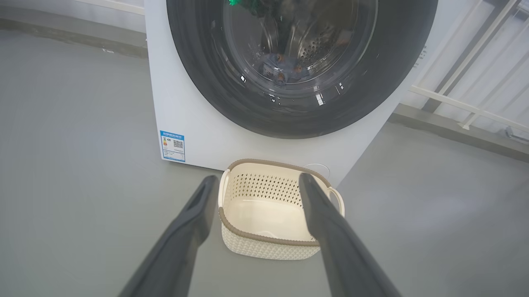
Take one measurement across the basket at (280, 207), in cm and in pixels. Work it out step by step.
Physical span ~ 22.2 cm
Endpoints: (274, 259), (286, 164)
Apparent span = sqrt((286 - 274)**2 + (259 - 164)**2) = 96 px
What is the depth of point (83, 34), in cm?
93.2
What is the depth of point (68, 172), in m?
0.497
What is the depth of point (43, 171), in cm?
47.9
